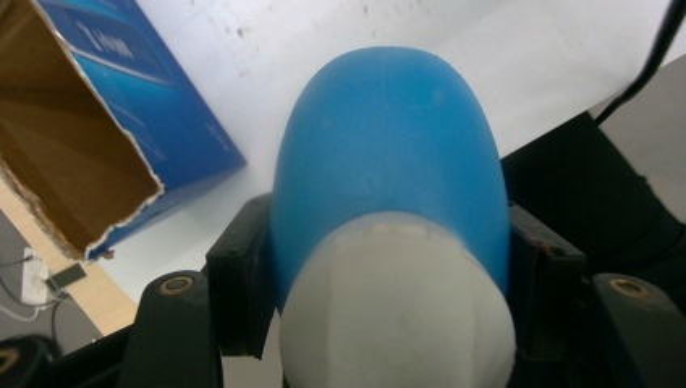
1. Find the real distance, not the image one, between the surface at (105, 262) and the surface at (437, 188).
45.8 centimeters
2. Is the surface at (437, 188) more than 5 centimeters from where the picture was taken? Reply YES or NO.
YES
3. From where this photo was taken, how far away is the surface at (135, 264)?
40.4 centimeters
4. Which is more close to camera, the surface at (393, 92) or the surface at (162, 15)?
The surface at (393, 92)
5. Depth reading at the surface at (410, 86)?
8.4 centimeters
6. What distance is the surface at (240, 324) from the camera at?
7.5 centimeters
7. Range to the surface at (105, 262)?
41.1 centimeters
